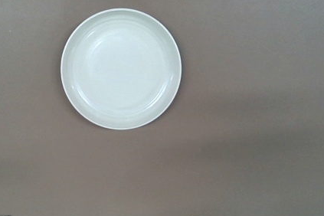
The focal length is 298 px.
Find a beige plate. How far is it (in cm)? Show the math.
Pixel: (121, 69)
Endpoints: (60, 69), (182, 69)
Span in the image = 182 - 60 = 122 px
Physical span ≈ 20.1 cm
Distance = focal length * physical span / span in the image = 298 * 20.1 / 122 = 49.1 cm
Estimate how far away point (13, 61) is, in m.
0.508
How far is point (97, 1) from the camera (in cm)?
48.4
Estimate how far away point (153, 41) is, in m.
0.491
